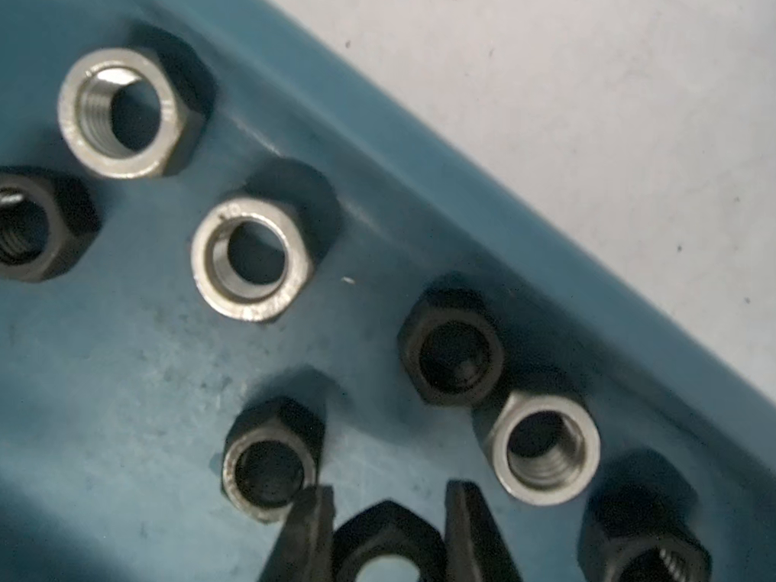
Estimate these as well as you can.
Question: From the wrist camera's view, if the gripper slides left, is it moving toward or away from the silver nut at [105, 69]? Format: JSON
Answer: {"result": "toward"}

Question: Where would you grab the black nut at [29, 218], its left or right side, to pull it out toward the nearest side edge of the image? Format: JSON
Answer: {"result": "left"}

